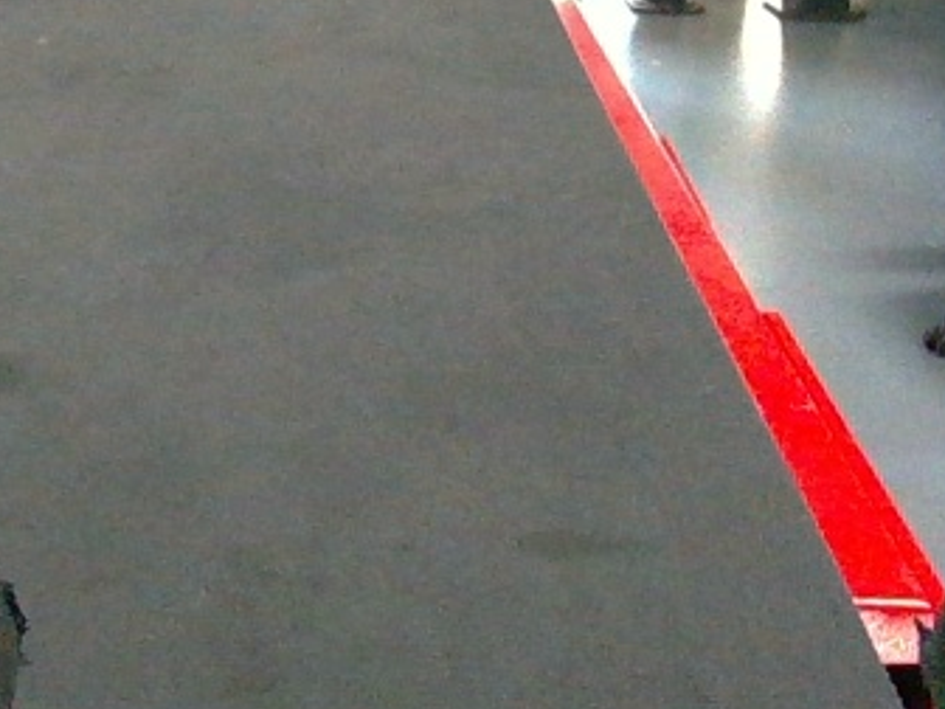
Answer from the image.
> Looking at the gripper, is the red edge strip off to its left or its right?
right
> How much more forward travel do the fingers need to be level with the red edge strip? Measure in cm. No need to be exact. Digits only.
25
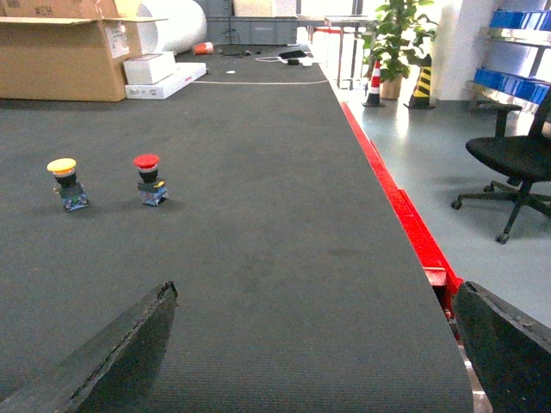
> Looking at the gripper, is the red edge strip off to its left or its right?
right
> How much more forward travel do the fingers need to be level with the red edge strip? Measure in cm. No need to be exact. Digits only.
27
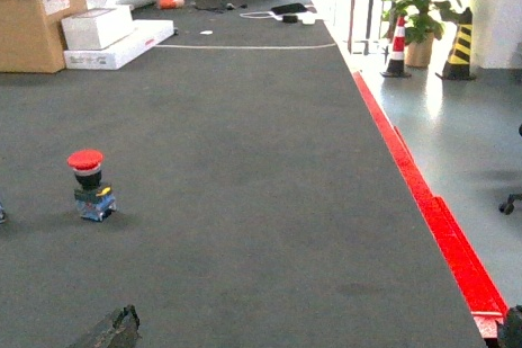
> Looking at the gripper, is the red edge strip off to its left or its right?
right
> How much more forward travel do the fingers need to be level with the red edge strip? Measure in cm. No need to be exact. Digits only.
25
